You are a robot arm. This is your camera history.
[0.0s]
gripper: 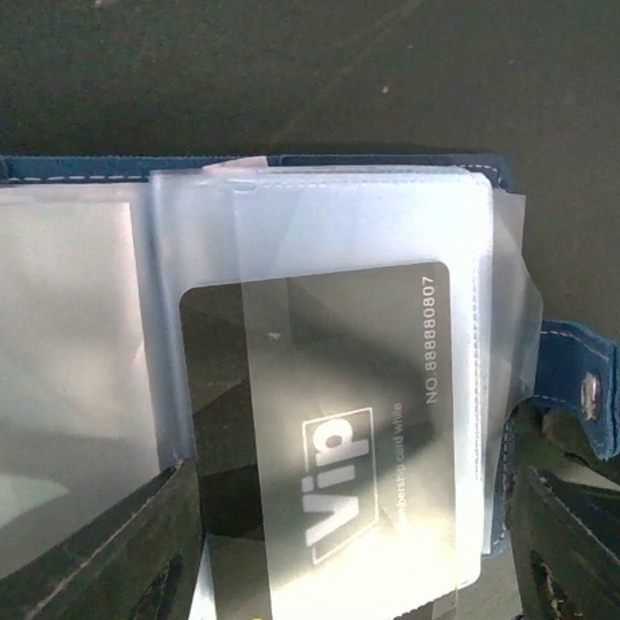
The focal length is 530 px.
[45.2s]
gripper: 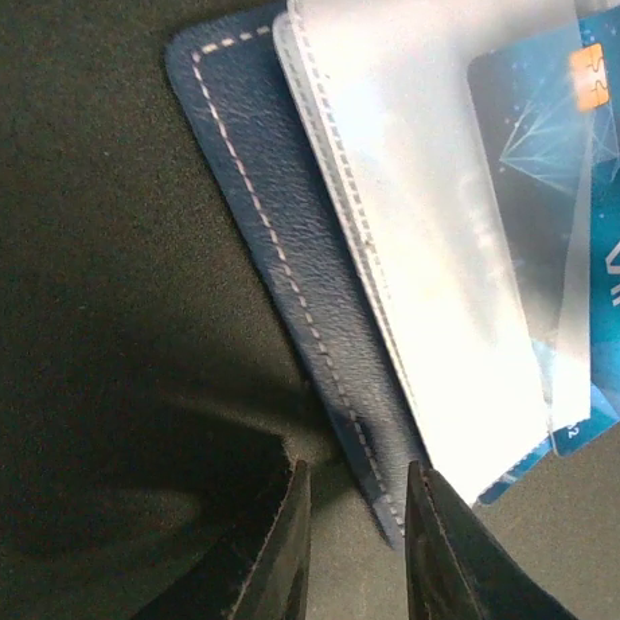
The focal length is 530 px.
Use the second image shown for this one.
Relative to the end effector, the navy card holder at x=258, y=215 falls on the left.
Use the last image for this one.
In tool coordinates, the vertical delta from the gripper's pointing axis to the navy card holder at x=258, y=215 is 1.9 in up.
